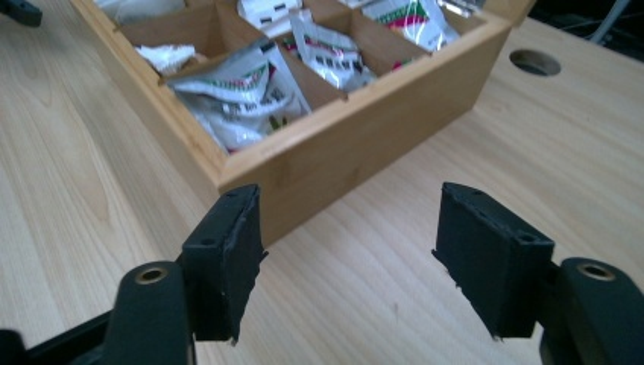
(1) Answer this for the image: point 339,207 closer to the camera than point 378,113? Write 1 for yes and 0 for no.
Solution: 0
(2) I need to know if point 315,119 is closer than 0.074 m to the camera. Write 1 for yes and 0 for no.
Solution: 0
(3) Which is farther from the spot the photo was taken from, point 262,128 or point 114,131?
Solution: point 114,131
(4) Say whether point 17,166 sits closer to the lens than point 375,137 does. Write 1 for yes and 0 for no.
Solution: 0
